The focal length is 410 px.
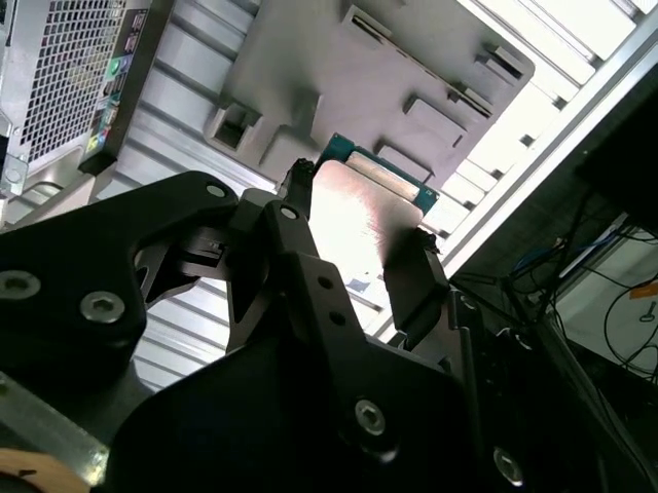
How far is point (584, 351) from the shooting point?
151.7 centimetres

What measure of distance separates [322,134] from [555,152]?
0.219m

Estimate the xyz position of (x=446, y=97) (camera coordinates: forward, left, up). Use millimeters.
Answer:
(348, -102, 127)

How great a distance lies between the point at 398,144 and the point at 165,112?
21.3 cm

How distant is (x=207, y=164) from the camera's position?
1.292 feet

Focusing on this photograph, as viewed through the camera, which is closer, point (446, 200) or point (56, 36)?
point (56, 36)

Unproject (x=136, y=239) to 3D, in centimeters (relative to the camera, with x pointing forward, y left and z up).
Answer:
(7.9, 3.7, 0.1)

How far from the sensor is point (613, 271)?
1.273 m

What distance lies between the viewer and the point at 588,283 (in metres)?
1.301

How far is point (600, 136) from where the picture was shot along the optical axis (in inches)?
46.95

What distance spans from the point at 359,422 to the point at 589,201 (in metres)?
1.500

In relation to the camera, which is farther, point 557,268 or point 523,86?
point 557,268

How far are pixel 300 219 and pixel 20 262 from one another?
62 mm

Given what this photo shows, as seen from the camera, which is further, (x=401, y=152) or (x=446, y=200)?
(x=446, y=200)

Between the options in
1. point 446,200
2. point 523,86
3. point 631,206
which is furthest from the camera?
point 631,206

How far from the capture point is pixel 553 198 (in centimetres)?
130.6

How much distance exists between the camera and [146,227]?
0.274 ft

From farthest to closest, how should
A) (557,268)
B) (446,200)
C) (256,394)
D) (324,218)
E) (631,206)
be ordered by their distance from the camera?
(557,268) > (631,206) > (446,200) > (324,218) > (256,394)

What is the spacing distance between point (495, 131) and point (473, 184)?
0.053 metres

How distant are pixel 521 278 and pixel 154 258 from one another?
1461mm

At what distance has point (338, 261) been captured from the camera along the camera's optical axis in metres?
0.154

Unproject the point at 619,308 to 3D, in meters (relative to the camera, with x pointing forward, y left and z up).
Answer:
(1.354, -0.981, -0.216)

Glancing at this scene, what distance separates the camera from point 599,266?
49.76 inches
